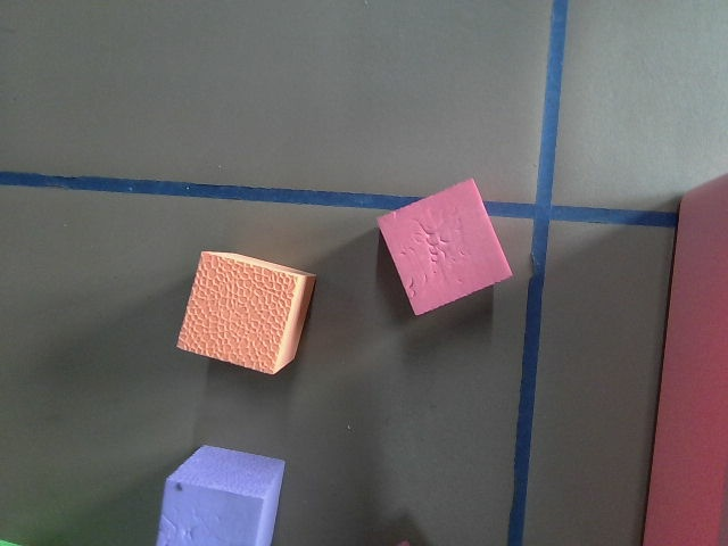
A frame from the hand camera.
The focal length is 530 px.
What is the depth value of the spot at (652, 19)?
34.5 centimeters.
Can you tell me which is farther away, the spot at (537, 452) or the spot at (460, 278)?
The spot at (537, 452).
depth from camera for the spot at (7, 306)
37.9 centimeters.
Of the spot at (287, 183) and the spot at (213, 261), is the latter farther from the camera? (Y/N)
N.
I need to know: is the spot at (248, 76) over 59 centimeters from the camera? (Y/N)
N.
